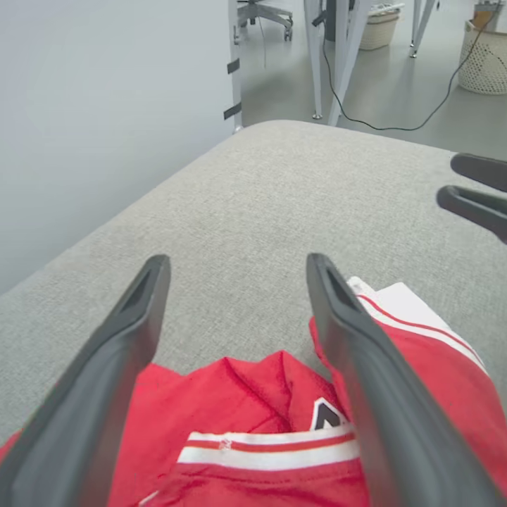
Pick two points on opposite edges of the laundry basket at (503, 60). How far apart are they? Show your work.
Real size ≈ 31.8 cm
Endpoints: (502, 94), (504, 33)
Size in pixels = √((504 - 502)² + (94 - 33)²) = 61 px
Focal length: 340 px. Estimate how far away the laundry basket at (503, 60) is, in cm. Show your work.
Depth = focal length · real size / size in pixels = 340 · 31.8 / 61 = 177.2 cm
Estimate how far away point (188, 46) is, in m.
0.624
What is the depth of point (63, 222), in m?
0.559
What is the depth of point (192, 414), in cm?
18.8
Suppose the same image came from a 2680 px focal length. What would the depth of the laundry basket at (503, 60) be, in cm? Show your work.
Depth = focal length · real size / size in pixels = 2680 · 31.8 / 61 = 1397.1 cm
